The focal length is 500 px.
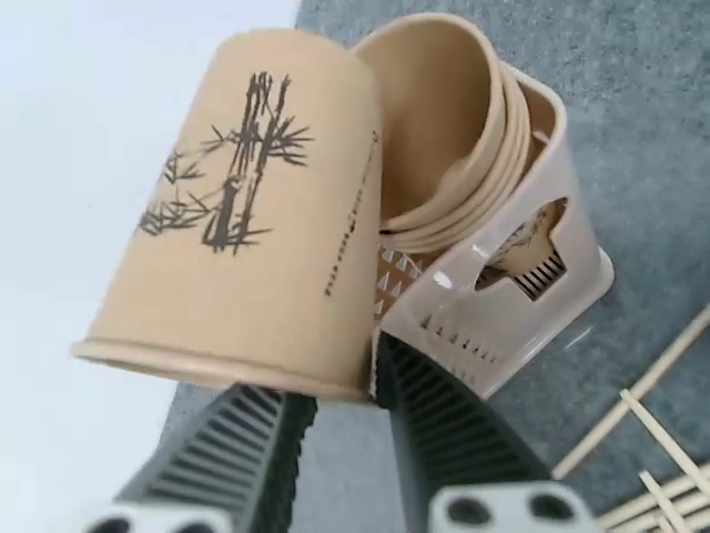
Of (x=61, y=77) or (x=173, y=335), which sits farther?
(x=61, y=77)

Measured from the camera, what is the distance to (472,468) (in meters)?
0.085

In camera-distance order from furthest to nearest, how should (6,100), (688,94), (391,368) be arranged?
1. (6,100)
2. (688,94)
3. (391,368)

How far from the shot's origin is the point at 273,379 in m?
0.095

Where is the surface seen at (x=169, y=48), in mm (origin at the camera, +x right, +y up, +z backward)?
(-152, 181, -415)

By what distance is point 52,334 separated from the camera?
0.361 meters

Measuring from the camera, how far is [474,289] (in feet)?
0.648

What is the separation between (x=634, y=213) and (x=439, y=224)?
0.190 metres

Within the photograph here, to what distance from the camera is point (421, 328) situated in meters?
0.194

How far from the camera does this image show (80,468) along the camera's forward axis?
1.264ft

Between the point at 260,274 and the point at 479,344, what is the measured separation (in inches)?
6.66

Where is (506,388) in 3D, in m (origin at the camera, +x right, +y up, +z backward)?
(0.091, -0.072, -0.298)

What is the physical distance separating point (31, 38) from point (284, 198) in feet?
1.075

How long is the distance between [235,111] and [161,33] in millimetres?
352

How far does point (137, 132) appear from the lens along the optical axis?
39.8 cm

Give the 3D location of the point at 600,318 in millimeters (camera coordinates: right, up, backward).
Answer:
(139, -29, -283)

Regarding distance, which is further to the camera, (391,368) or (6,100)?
(6,100)

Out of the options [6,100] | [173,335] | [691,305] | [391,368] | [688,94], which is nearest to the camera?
[173,335]

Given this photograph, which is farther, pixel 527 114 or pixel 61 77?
pixel 61 77

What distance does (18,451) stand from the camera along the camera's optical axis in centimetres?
34.8

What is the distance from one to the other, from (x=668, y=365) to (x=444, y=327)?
0.444ft

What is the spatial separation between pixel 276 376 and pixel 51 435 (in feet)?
1.162

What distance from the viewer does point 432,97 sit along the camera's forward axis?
0.187 meters
